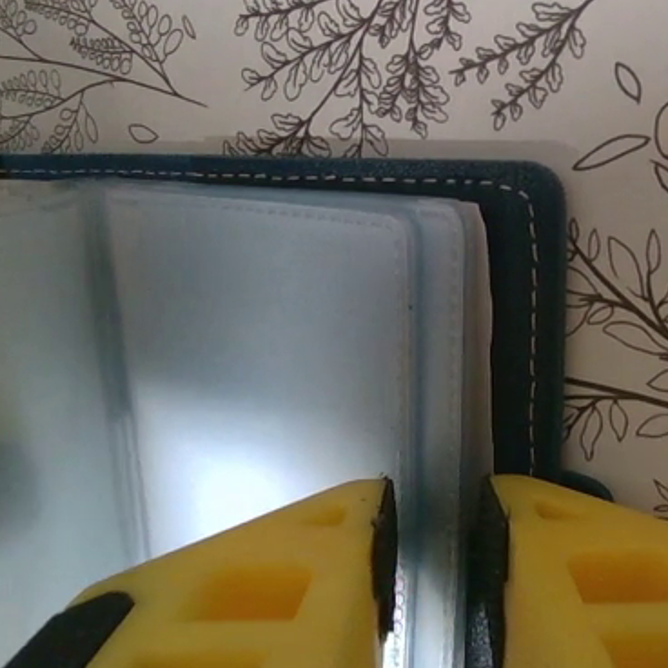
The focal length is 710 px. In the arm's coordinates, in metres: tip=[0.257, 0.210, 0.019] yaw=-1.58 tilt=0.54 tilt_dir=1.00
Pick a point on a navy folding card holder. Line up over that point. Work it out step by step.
Navy folding card holder: at (302, 331)
Spot straight below the gripper: (442, 509)
Offset right in the image ≈ -0.021 m
Offset up in the image ≈ 0.023 m
Image right, in the arm's axes = (cos(yaw), sin(yaw)) = (cos(-1.58), sin(-1.58)) = (-0.009, -1.000)
Image up, in the arm's axes = (-sin(yaw), cos(yaw)) = (1.000, -0.009)
Move = offset right * image right + offset up * image up = -0.021 * (-0.009, -1.000) + 0.023 * (1.000, -0.009) = (0.023, 0.021) m
Target = tip + move = (0.257, 0.210) + (0.023, 0.021) = (0.280, 0.231) m
Distance to move = sqrt(0.023^2 + 0.021^2) = 0.031 m
Already lined up (within 0.02 m)? 0.031 >= 0.02, so no
